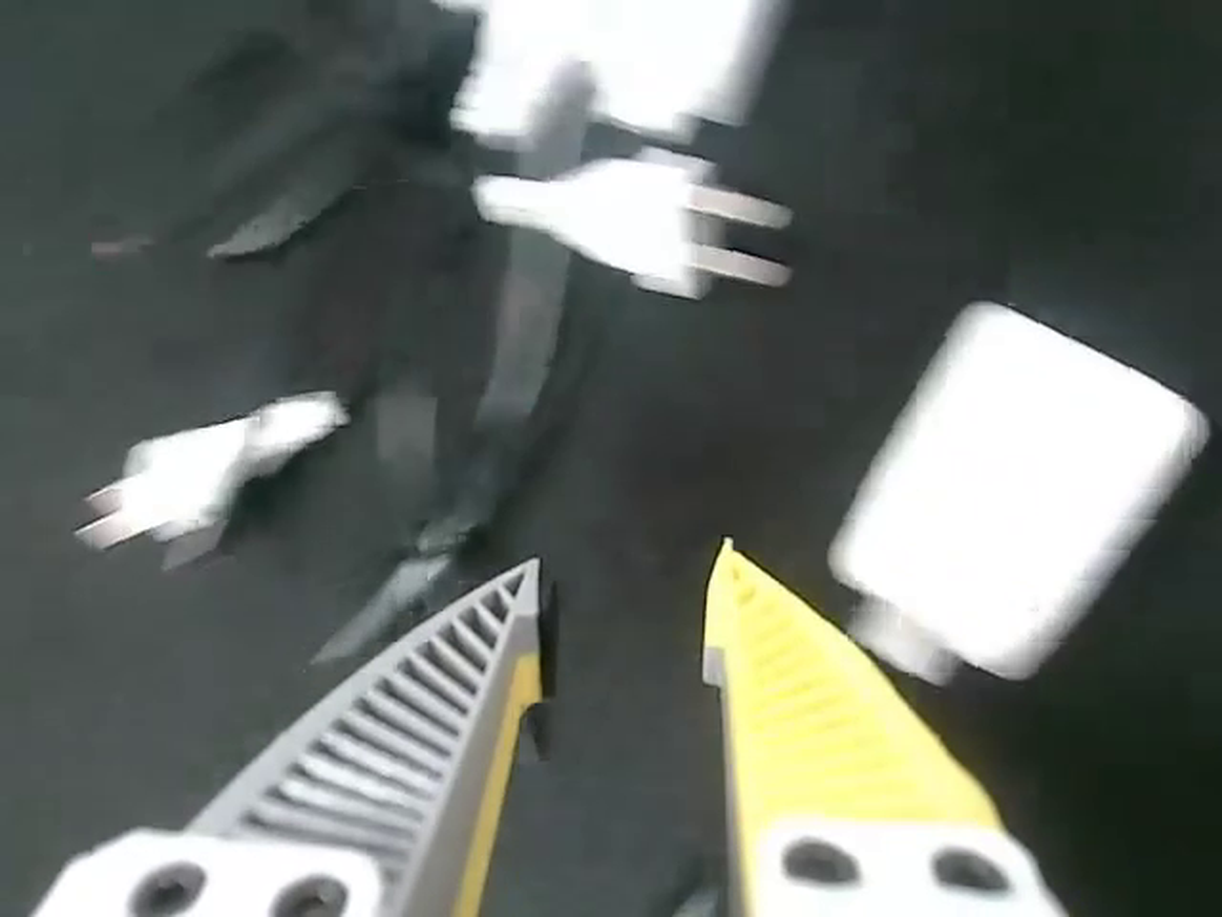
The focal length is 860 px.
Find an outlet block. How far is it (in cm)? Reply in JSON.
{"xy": [1011, 497], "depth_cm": 14.9}
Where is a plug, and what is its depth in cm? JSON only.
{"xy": [629, 211], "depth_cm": 18.0}
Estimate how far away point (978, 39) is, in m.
0.16
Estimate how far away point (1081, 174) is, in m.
0.15
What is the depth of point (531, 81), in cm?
19.2
